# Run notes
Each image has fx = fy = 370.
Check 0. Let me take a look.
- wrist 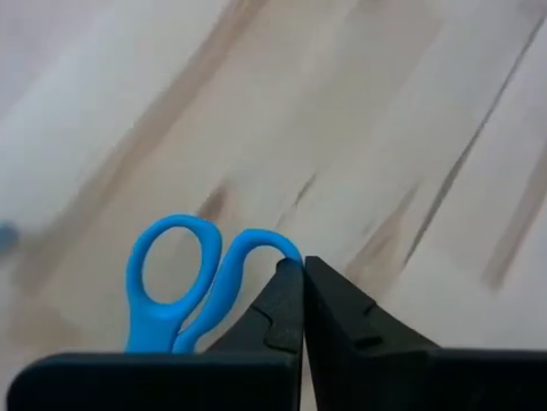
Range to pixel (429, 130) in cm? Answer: 18.1 cm
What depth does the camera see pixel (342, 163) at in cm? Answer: 17.0 cm
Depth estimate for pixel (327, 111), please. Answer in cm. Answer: 17.4 cm
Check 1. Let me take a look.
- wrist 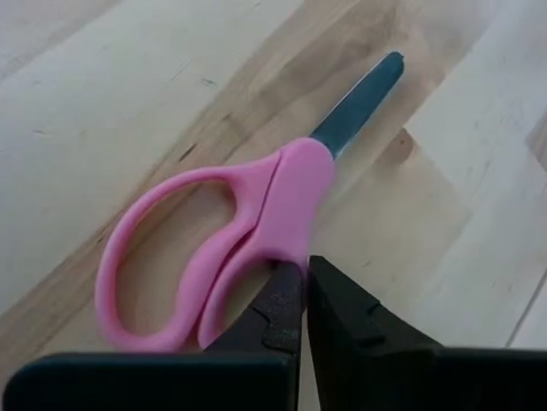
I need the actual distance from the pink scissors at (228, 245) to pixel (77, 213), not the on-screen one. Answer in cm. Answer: 4.0 cm
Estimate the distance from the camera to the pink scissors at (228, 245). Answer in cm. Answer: 10.4 cm
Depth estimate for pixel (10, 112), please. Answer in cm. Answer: 9.1 cm
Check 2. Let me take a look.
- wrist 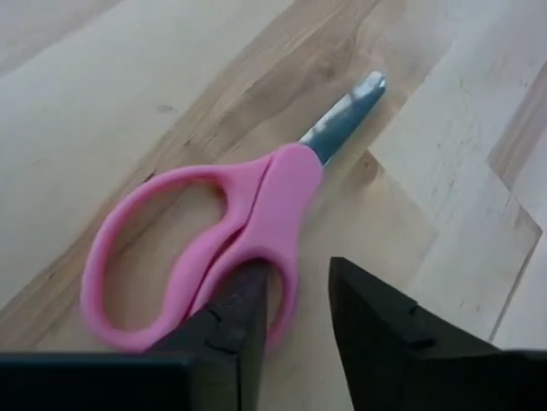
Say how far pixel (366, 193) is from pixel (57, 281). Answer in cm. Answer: 10.0 cm
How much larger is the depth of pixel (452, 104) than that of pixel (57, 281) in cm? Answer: 7.2 cm
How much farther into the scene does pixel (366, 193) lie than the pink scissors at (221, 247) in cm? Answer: 3.2 cm
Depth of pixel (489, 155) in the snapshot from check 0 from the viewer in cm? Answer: 18.4 cm
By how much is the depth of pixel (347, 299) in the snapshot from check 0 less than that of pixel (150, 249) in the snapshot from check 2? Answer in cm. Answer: 2.4 cm
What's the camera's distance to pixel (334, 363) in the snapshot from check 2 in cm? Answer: 11.6 cm
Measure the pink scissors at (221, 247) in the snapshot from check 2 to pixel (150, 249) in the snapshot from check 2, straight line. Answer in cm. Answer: 2.0 cm
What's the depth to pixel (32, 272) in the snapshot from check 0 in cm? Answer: 14.0 cm
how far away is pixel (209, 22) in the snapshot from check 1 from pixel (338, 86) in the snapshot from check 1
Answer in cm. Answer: 4.7 cm
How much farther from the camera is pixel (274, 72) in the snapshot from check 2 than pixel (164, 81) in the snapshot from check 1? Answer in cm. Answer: 2.2 cm
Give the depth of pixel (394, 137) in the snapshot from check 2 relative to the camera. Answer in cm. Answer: 14.5 cm
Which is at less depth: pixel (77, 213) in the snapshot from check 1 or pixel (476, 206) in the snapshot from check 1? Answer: pixel (77, 213) in the snapshot from check 1
